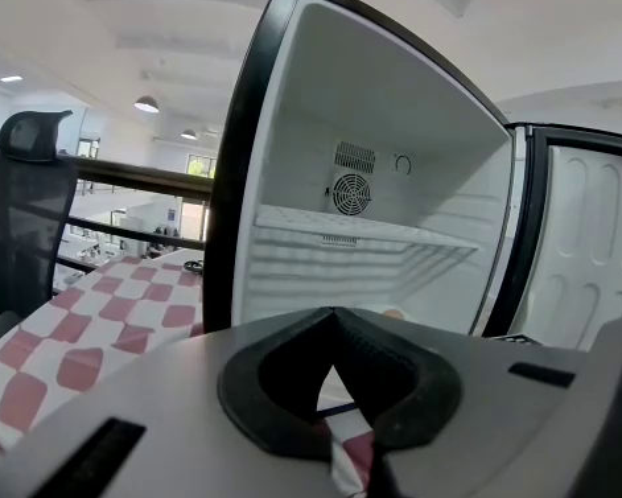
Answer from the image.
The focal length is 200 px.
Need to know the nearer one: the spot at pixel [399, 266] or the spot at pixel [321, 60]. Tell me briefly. Going with the spot at pixel [321, 60].
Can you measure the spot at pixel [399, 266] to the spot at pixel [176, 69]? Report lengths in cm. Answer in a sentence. They're about 526.1 centimetres apart.
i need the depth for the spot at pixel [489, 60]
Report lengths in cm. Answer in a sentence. The camera is 89.8 centimetres from the spot at pixel [489, 60].
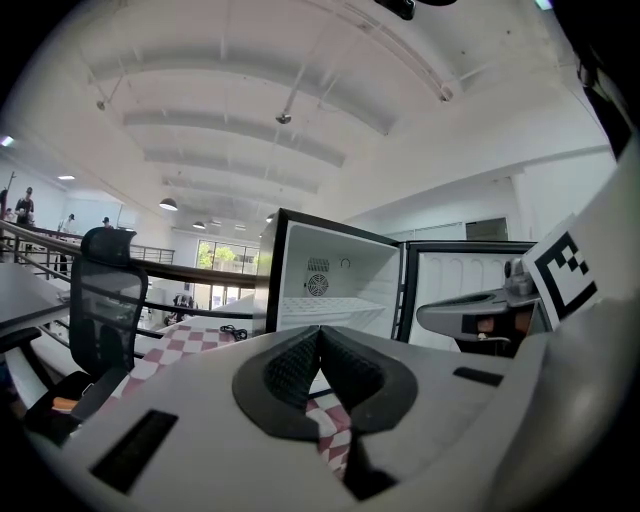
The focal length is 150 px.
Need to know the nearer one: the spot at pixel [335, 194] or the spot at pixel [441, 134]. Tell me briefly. Going with the spot at pixel [441, 134].
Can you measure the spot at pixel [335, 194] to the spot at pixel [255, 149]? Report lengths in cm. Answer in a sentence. They're about 211.8 centimetres apart.
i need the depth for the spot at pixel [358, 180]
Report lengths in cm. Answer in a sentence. The camera is 282.7 centimetres from the spot at pixel [358, 180].
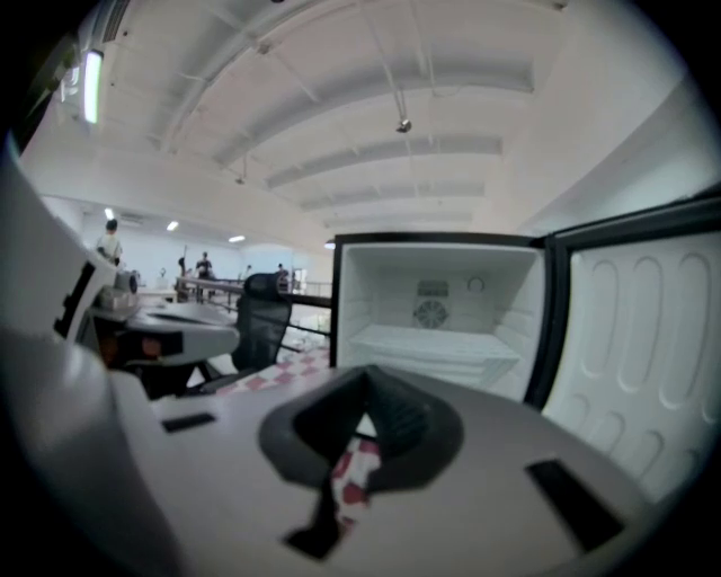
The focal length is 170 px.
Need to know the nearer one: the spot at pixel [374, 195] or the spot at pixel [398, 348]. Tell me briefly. Going with the spot at pixel [398, 348].
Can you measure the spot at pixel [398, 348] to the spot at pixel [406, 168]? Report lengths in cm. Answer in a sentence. They're about 373.1 centimetres apart.
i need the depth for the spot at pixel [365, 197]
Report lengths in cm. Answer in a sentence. The camera is 409.2 centimetres from the spot at pixel [365, 197].
